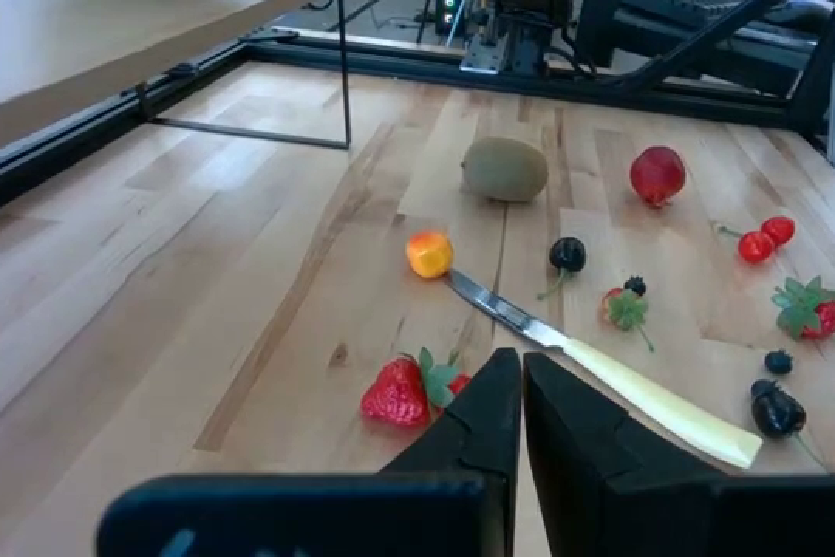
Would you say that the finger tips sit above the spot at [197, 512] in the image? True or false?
True
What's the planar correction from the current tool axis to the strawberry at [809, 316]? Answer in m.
0.201 meters to the right, then 0.072 meters down
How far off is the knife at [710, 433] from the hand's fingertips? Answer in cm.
18.1 centimeters
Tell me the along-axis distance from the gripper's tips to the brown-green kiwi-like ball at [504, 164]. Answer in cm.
31.6 centimeters
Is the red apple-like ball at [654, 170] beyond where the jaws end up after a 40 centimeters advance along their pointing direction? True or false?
False
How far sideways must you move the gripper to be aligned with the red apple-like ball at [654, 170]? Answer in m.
0.143 meters to the right
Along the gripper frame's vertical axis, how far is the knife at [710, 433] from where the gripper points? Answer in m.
0.098 meters down
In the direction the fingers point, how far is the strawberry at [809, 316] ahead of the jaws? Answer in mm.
194 millimeters
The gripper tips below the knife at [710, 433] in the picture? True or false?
False
